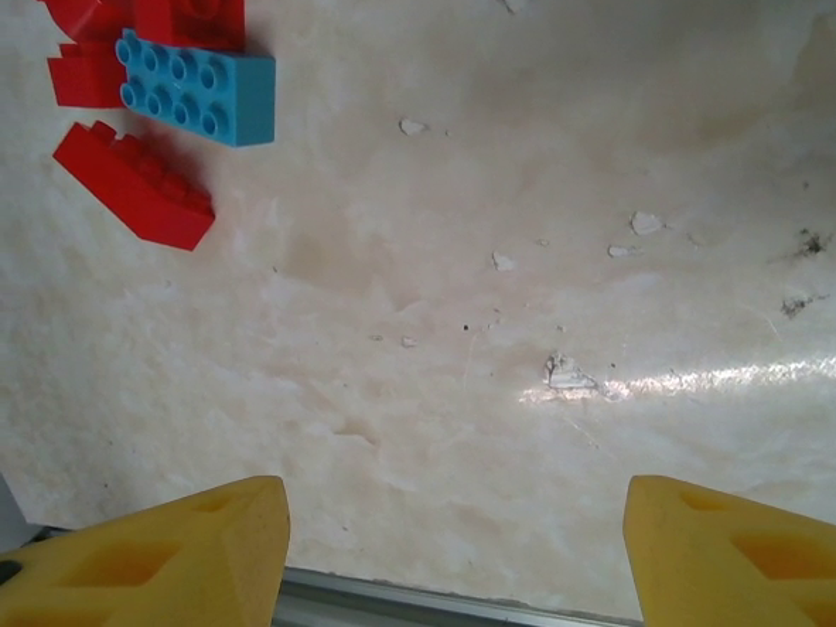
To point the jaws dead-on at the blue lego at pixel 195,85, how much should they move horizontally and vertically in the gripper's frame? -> left: 9.5 cm, up: 5.3 cm
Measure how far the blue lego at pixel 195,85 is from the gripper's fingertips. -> 18.3 cm
